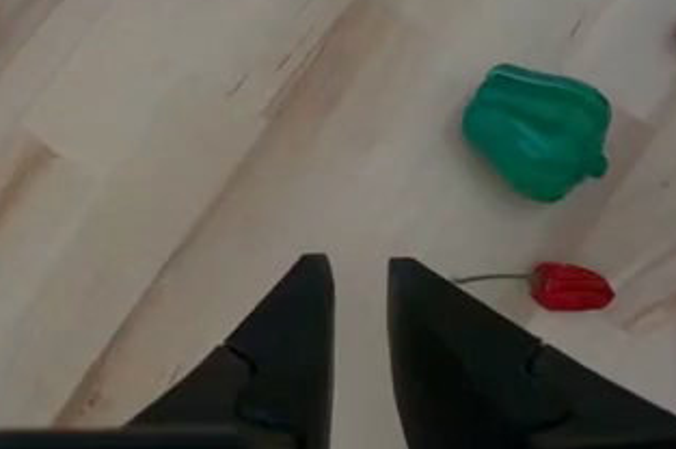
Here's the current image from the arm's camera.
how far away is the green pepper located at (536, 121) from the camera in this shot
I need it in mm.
~262 millimetres.

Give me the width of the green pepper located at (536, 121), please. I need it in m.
~0.051 metres.

